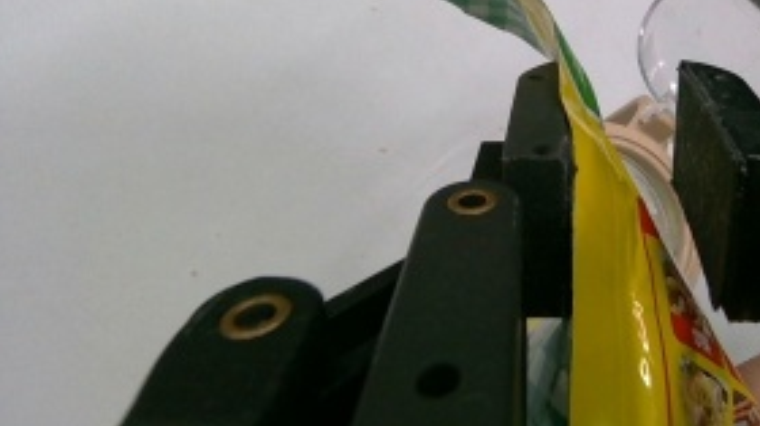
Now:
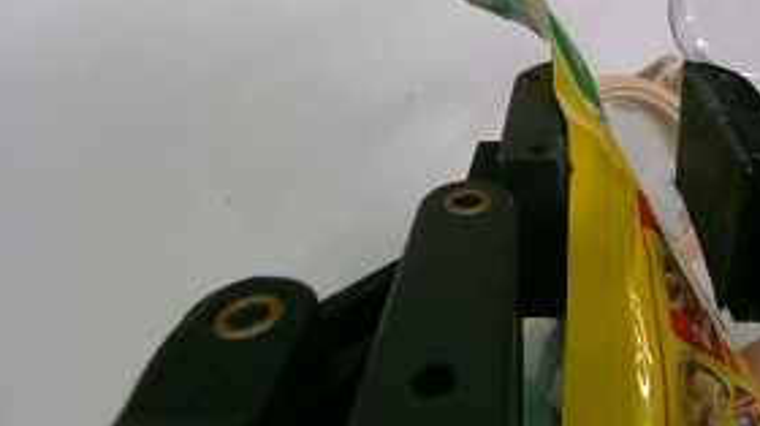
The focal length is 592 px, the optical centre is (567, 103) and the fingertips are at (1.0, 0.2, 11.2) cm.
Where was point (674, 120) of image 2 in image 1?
[651, 163]
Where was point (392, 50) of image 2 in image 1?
[375, 91]
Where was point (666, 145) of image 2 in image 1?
[644, 188]
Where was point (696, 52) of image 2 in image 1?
[670, 93]
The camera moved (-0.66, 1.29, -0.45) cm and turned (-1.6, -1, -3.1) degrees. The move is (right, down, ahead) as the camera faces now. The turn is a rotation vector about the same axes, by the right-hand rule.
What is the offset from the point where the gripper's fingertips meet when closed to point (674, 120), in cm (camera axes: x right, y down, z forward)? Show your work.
In image 1: (651, 163)
Lens distortion: small
Without the rotation = (651, 163) rotated by (1.6, 1, 3.1) degrees = (658, 151)
Parallax in y = 151 - 120 = 31 px
Pixels from centre = 151 - 103 = 48 px
Depth = (focal length · move down - pixels from centre · move ahead) / parallax = (592 · 1.29 - 48 · (-0.45)) / 31 = (763.68 - (-21.6)) / 31 = 785.28 / 31 = 25.3 cm
Right of the camera = (x - centre x) · depth / focal length = (674 - 567) · 25.3 / 592 = 4.6 cm
Down from the camera = (y - centre y) · depth / focal length = (120 - 103) · 25.3 / 592 = 0.7 cm
Offset = (right, down, depth) - fingertips = (4.6, 0.7, 25.3) - (1.0, 0.2, 11.2) = (3.6, 0.5, 14.1) cm
Is that point where the fingertips would close? no
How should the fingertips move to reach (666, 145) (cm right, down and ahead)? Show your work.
In image 1: (644, 188)
Lens distortion: small
Without the rotation = (644, 188) rotated by (1.6, 1, 3.1) degrees = (650, 176)
Parallax in y = 176 - 145 = 31 px
Pixels from centre = 176 - 103 = 73 px
Depth = (focal length · move down - pixels from centre · move ahead) / parallax = (592 · 1.29 - 73 · (-0.45)) / 31 = (763.68 - (-32.85)) / 31 = 796.53 / 31 = 25.7 cm
Right of the camera = (x - centre x) · depth / focal length = (666 - 567) · 25.7 / 592 = 4.3 cm
Down from the camera = (y - centre y) · depth / focal length = (145 - 103) · 25.7 / 592 = 1.8 cm
Offset = (right, down, depth) - fingertips = (4.3, 1.8, 25.7) - (1.0, 0.2, 11.2) = (3.3, 1.6, 14.5) cm
Is that point where the fingertips would close? no
